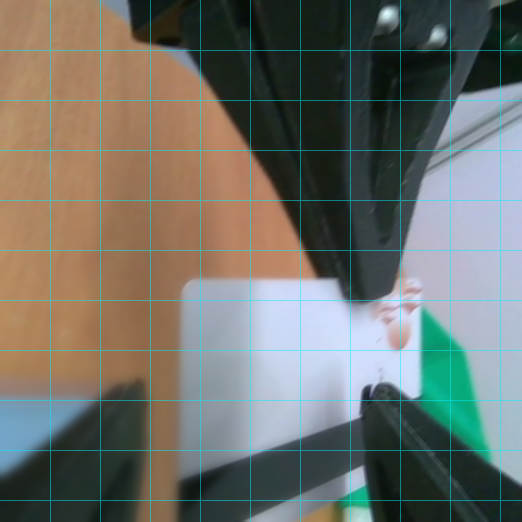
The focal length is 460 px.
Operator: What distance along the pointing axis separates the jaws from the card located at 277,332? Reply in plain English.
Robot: Around 0.8cm forward.
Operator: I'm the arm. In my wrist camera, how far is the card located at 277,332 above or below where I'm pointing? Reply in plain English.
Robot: Move 1.4cm up.
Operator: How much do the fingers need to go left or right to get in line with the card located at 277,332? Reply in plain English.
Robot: 0.5cm to the right, approximately.
